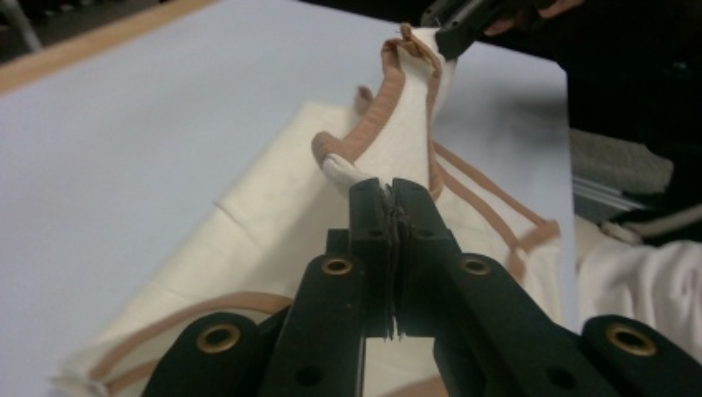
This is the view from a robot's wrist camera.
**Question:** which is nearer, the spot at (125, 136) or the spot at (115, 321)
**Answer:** The spot at (115, 321).

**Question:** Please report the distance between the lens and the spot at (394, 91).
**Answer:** 6.9 inches.

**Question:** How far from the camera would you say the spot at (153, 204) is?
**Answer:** 9.8 inches.

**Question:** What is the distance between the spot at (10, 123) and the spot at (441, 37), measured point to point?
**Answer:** 13.8 inches.

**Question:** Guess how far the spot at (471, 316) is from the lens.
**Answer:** 2.4 inches.

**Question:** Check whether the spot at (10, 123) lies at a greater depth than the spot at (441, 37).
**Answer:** Yes.

